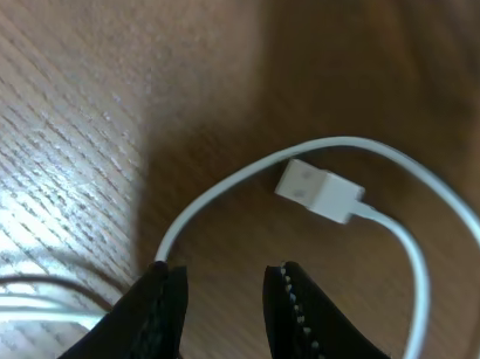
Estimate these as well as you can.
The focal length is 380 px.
Query: What 3D move, in the hand's own frame, puts the fingertips on the small white plug? In inches, please. Return JSON. Count left and down and forward as positive.
Result: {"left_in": -1.1, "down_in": -0.3, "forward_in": 1.3}
